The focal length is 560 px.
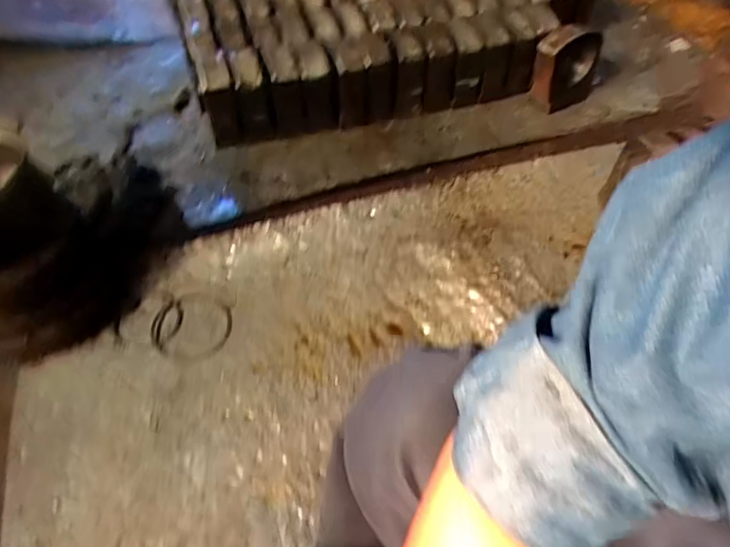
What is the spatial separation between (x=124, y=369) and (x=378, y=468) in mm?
721

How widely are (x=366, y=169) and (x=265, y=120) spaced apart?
26.5 centimetres

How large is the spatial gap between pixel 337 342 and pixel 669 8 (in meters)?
1.671

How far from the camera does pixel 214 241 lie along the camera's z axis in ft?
3.554

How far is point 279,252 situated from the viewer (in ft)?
3.485

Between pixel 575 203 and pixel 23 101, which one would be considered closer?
pixel 575 203

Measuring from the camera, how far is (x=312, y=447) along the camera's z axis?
868mm

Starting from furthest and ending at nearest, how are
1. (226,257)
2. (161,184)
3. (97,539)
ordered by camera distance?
(161,184) > (226,257) > (97,539)

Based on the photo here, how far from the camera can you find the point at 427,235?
43.48 inches

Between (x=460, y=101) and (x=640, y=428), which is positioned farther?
(x=460, y=101)

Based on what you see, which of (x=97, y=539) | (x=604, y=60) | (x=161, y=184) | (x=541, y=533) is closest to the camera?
(x=541, y=533)

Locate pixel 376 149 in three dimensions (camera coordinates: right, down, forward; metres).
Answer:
(0.028, -0.297, 1.347)

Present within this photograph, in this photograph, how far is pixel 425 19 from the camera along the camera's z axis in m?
1.449

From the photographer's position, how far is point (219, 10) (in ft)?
5.322

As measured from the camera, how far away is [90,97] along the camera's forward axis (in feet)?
5.114

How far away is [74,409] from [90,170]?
1.834 feet

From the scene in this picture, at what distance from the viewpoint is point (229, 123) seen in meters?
1.355

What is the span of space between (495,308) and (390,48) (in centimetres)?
64.2

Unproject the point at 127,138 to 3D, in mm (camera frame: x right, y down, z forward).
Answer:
(-619, -352, 1467)

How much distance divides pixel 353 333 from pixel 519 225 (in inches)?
15.83

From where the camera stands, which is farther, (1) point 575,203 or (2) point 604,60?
(2) point 604,60

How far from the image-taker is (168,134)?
149.4cm

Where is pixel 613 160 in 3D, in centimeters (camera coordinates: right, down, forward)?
(53.0, -24.1, 120.2)
